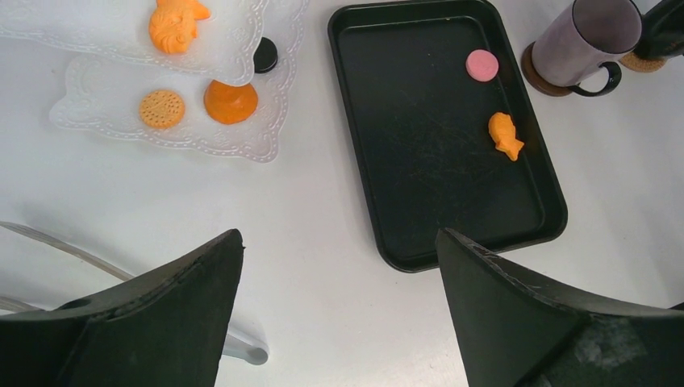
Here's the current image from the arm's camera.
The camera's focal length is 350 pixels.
Q: I need the width of the waffle cookie. Report lengths in centimeters. Digits only.
A: 5.0
Q: Camera-wise, the orange dome cake or the dark coaster, which is closer?
A: orange dome cake
Q: How far away from the viewer does the waffle cookie sit in centimeters? Digits only.
A: 39.3
